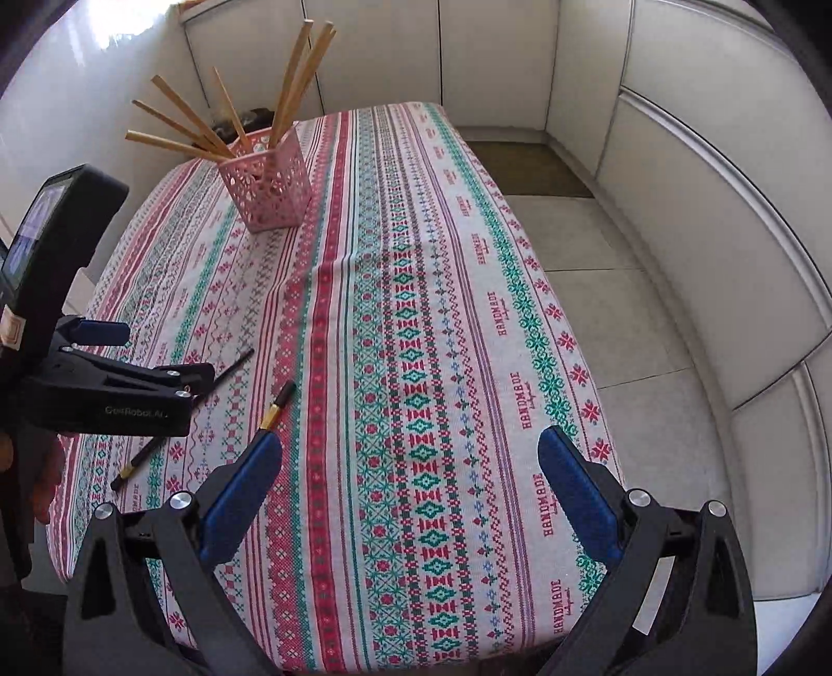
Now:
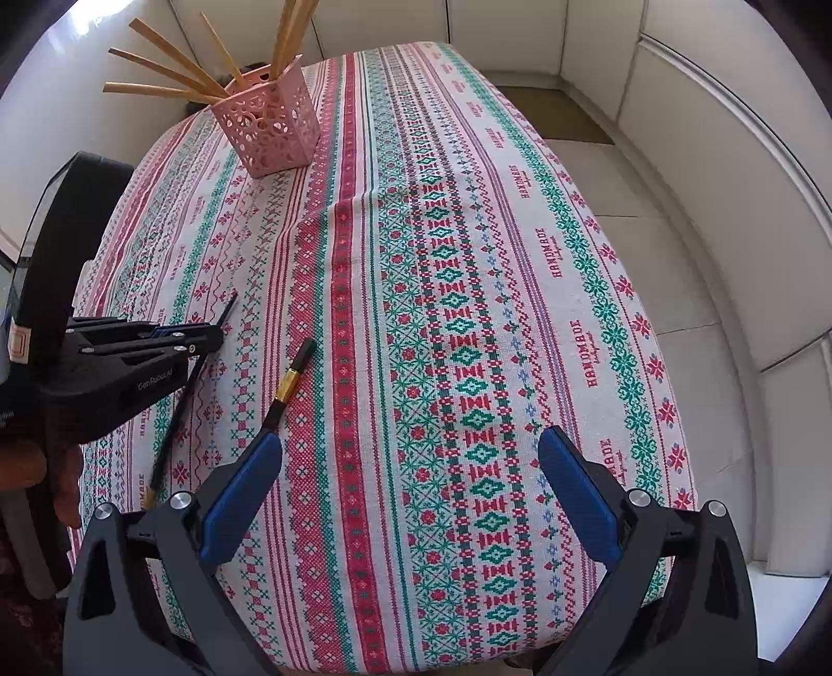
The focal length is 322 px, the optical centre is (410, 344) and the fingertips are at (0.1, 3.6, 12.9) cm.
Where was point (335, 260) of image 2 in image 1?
[315, 316]
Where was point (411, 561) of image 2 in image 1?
[364, 568]
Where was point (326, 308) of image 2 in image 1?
[306, 356]
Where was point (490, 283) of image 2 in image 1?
[442, 340]
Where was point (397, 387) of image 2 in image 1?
[359, 424]
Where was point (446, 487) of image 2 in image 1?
[396, 507]
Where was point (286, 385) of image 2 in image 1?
[269, 418]
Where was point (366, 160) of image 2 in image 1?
[348, 225]
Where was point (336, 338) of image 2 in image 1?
[313, 382]
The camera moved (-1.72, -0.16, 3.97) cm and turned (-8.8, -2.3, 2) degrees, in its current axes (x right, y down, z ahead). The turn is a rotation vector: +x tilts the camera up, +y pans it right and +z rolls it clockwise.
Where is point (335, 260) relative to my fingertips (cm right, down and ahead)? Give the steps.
Same point in image 1: (315, 316)
Lens distortion: small
Without the rotation = (315, 316) rotated by (8.8, 2.3, -2) degrees = (325, 269)
Shift in x = 325 - 335 = -10 px
Pixels from centre = 325 - 410 = -85 px
Depth = (focal length * move right - pixels from centre * move ahead) / shift = (322 * (-1.72) - (-85) * 3.97) / (-10) = (-553.84 - (-337.45)) / (-10) = -216.39 / (-10) = 21.6 cm
Right of the camera: about -5.3 cm
Down from the camera: about -5.9 cm
From the fingertips = (right, down, depth) - fingertips = (-5.3, -5.9, 21.6) - (0.1, 3.6, 12.9) = (-5.4, -9.5, 8.7) cm
Between the fingers? no
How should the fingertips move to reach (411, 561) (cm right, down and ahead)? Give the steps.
Same point in image 1: (364, 568)
Lens distortion: too large to triangulate
Depth: about 13.7 cm
Right of the camera: about 0.0 cm
Down from the camera: about 11.1 cm
From the fingertips = (right, down, depth) - fingertips = (0.0, 11.1, 13.7) - (0.1, 3.6, 12.9) = (-0.1, 7.5, 0.8) cm
Between the fingers? no
